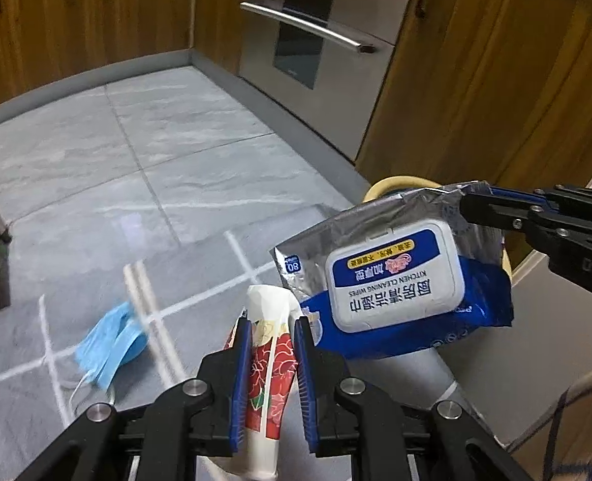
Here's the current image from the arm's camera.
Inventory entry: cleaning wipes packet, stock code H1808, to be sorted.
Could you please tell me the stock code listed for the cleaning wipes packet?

Stock code H1808

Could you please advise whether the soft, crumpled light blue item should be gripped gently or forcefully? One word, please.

Gently

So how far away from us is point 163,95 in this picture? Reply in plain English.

I'd estimate 1.071 metres.

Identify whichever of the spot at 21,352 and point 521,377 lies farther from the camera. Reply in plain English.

Farther: point 521,377

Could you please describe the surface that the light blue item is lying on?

It is lying on a grey tiled floor.

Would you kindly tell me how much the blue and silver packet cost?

Can't tell from the photo

